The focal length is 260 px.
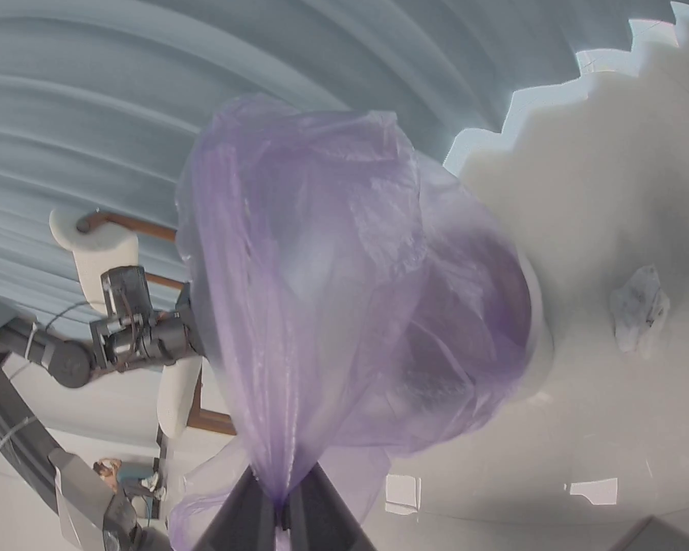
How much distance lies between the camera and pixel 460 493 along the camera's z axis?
1.186ft

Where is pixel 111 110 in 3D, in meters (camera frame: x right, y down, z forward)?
(-0.535, -0.440, 0.446)

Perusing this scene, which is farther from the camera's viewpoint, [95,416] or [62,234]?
[95,416]

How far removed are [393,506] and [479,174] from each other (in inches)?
29.39

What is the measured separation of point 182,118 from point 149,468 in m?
3.998

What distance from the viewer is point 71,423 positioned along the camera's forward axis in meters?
1.888

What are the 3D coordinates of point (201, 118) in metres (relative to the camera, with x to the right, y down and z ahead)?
(-0.286, -0.352, 0.484)

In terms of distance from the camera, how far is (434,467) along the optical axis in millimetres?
417

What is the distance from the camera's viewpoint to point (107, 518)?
6.05 inches

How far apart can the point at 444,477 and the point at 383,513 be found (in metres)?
0.172

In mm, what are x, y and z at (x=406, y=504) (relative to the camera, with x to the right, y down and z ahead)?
(148, 442, 413)

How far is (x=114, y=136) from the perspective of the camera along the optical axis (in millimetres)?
487

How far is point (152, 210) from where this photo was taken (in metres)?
0.695

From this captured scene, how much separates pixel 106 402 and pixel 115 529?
11.927 ft

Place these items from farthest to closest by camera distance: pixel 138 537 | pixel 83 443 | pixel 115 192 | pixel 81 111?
pixel 83 443 → pixel 115 192 → pixel 81 111 → pixel 138 537

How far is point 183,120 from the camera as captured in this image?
0.472m

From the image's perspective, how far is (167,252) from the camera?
81.0 centimetres

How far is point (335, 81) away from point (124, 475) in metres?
4.196

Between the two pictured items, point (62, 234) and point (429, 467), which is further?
point (429, 467)

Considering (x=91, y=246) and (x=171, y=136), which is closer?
(x=91, y=246)

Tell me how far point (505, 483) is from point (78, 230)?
83.6 cm

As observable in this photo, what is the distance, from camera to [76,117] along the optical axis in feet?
1.331

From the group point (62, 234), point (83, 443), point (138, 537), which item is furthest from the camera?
point (83, 443)
